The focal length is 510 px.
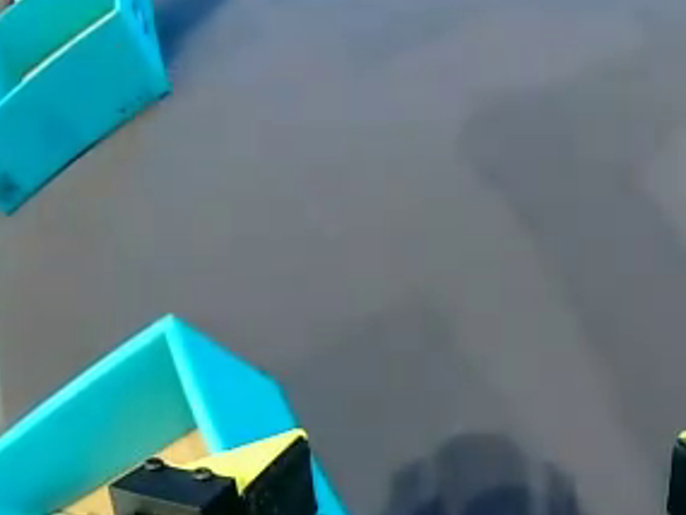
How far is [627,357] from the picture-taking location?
1.071ft

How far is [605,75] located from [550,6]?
13.6cm

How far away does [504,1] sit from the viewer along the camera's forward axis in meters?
0.54

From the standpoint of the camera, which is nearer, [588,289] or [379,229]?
[588,289]

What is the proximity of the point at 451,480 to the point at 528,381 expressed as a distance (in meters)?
0.09

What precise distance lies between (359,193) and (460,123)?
0.389 feet

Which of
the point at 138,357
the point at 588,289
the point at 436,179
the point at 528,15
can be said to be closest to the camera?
the point at 138,357

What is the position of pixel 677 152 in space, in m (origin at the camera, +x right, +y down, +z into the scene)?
(0.302, -0.099, 0.388)

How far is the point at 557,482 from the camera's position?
304 mm

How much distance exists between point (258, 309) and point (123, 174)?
0.27 m

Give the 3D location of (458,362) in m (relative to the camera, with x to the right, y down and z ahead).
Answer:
(0.083, 0.078, 0.364)

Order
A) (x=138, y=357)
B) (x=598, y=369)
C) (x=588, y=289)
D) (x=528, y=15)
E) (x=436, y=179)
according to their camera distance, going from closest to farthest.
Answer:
(x=138, y=357)
(x=598, y=369)
(x=588, y=289)
(x=436, y=179)
(x=528, y=15)

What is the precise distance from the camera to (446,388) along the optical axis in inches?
14.10

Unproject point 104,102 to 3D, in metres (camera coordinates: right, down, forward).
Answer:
(-0.314, -0.185, 0.577)

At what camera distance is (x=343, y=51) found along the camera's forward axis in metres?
0.56

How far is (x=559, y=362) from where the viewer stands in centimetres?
34.2

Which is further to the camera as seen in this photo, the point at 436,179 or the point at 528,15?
the point at 528,15

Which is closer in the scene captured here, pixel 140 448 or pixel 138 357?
pixel 138 357

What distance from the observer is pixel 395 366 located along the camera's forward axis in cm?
37.6

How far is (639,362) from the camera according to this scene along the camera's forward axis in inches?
12.67

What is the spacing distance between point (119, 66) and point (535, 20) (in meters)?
0.50

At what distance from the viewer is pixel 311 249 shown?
44.4 centimetres

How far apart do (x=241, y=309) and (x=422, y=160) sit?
20.9 cm
